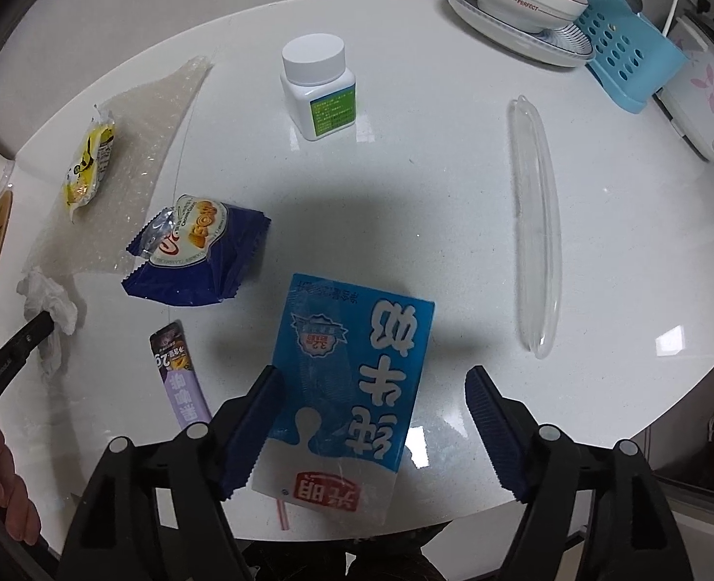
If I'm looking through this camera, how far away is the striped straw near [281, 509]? It's about 0.143 meters away.
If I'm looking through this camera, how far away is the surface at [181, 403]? It's about 0.151 meters away.
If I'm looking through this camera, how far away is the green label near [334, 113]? It's about 0.167 meters away.
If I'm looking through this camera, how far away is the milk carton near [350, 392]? It's about 0.109 meters away.
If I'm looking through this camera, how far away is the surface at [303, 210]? It's about 0.178 meters away.
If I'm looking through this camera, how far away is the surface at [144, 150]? It's about 0.193 meters away.
